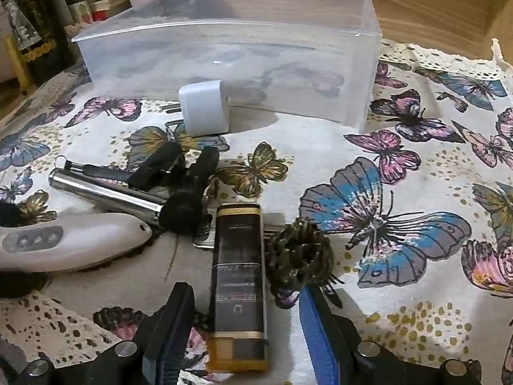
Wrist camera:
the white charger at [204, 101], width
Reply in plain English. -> Around 3.1 cm across.
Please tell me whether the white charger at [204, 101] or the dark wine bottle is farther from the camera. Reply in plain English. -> The dark wine bottle.
